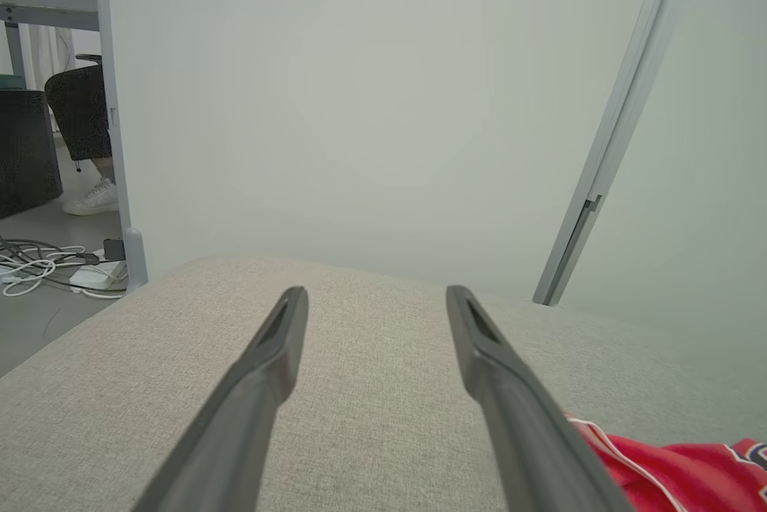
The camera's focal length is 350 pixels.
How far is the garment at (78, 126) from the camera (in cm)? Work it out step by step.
Actual size ≈ 34.3 cm
Edges: (72, 70), (82, 159)
Size in the image = √((82 − 72)² + (159 − 70)²) = 90 px
Depth = focal length × actual size / size in the image = 350 × 34.3 / 90 = 133.4 cm
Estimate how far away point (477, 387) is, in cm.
7.8
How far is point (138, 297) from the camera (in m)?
0.37
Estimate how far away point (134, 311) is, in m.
0.35
